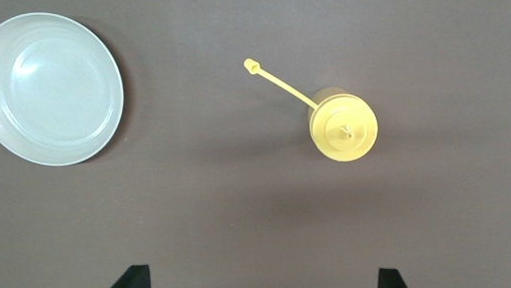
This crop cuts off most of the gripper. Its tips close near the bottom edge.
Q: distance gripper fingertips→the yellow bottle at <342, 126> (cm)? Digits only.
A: 21.2
